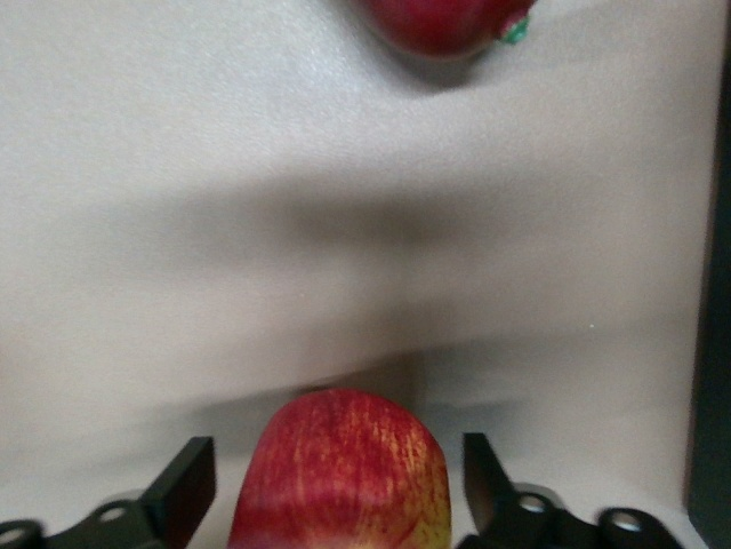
The image puts the apple at (344, 475) at a depth of 11.8 centimetres.
The image puts the spot at pixel (340, 153) at a depth of 14.0 centimetres.
The image puts the spot at pixel (344, 111) at a depth of 13.6 centimetres.
The image puts the spot at pixel (133, 240) at a depth of 14.6 centimetres.
The image puts the spot at pixel (628, 386) at a depth of 17.2 centimetres.
The image puts the spot at pixel (339, 215) at a depth of 14.7 centimetres.
